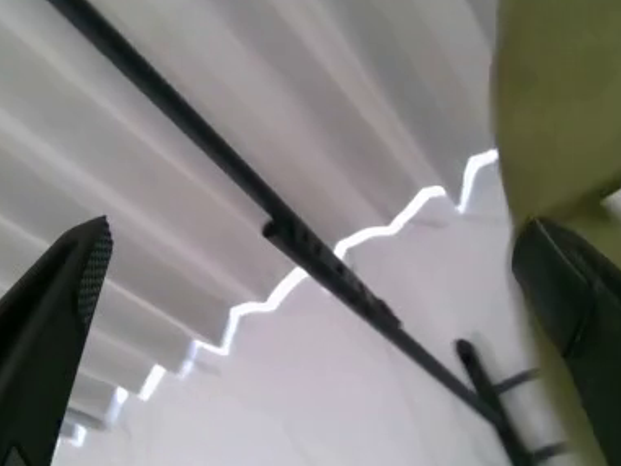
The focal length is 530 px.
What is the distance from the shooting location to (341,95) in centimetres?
116.7

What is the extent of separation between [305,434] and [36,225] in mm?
783

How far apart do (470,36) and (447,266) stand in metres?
0.513

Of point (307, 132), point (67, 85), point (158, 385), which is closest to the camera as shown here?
point (67, 85)

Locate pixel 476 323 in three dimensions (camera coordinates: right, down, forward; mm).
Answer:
(357, 196, 1169)

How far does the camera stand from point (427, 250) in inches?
53.00

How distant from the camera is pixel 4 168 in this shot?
103.9cm

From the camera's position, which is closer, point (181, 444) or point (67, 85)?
point (67, 85)

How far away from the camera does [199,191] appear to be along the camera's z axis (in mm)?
1213

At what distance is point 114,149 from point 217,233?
0.343 metres

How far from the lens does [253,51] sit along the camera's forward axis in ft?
3.439

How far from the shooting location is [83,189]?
3.725 feet

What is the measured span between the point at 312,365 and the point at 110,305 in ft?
1.811

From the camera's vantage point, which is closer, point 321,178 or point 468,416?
point 468,416

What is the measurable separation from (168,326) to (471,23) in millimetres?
1071

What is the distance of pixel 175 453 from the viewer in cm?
143.1

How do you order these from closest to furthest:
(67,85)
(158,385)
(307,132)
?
1. (67,85)
2. (307,132)
3. (158,385)

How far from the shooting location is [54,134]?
1.027 metres

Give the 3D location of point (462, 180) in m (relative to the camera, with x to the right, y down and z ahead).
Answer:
(0.385, -0.136, 1.393)

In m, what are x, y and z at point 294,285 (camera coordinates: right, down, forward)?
(-0.048, 0.151, 1.518)

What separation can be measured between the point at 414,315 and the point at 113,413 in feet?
3.407

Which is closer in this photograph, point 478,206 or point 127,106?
point 127,106

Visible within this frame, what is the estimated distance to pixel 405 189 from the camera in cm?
139.6
